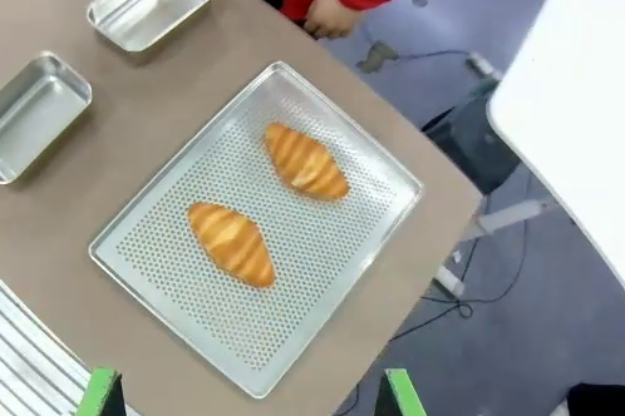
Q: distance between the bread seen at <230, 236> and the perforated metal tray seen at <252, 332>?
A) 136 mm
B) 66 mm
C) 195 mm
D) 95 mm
A

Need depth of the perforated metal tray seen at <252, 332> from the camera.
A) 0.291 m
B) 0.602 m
B

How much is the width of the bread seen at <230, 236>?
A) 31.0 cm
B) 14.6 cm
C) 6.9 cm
C

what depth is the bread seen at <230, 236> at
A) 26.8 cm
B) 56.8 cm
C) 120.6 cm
B

